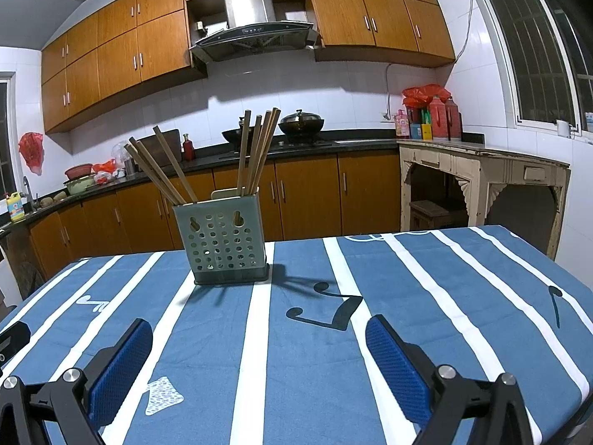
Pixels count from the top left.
Input: Is the perforated grey metal utensil holder at pixel 224,252 more than 7 centimeters wide, edge to edge?
Output: Yes.
Input: The thin wooden stick at pixel 242,152 — depth?
Output: It's 31.6 centimeters away.
Input: I'm wondering how far the thin wooden stick at pixel 242,152 is from the perforated grey metal utensil holder at pixel 224,252.
Output: 16.1 centimeters or so.
